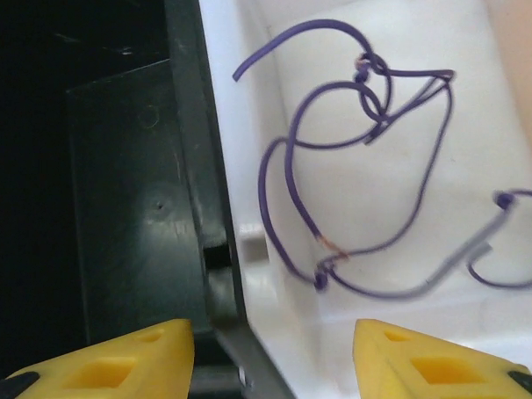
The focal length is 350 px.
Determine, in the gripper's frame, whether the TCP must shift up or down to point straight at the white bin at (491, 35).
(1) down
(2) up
(2)
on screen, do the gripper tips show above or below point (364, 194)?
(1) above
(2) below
(2)
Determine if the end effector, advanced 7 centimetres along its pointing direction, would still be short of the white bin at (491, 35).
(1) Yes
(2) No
(1)
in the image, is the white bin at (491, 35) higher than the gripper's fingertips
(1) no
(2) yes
(2)
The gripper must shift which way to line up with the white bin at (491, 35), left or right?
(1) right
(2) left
(1)
